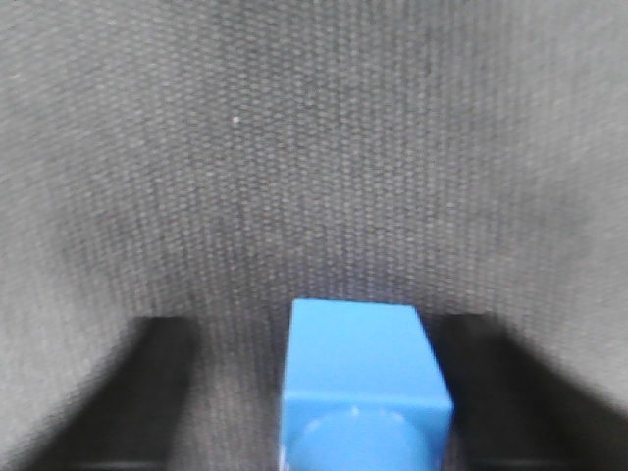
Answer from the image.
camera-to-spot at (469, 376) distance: 9.3 centimeters.
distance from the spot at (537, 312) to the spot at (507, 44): 6.2 centimeters.
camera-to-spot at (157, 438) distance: 7.9 centimeters.
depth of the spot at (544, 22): 9.8 centimeters.
